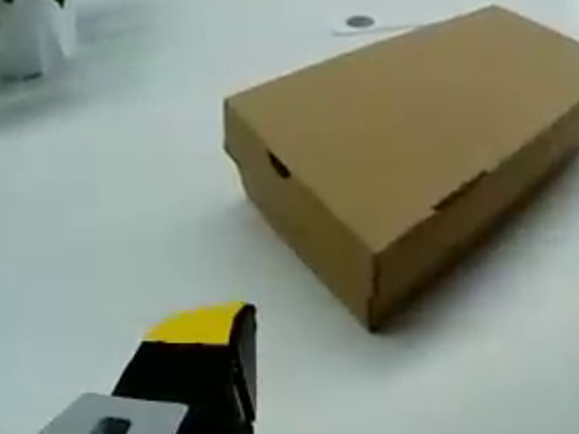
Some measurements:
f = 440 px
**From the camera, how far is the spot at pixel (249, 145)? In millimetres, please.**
276 mm

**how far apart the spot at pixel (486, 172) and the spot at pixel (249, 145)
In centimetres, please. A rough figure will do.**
15 cm

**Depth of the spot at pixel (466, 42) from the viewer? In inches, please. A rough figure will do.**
12 in

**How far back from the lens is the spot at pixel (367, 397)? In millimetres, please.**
235 mm

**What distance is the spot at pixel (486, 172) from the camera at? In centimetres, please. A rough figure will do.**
22 cm

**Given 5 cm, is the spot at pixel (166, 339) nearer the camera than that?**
no

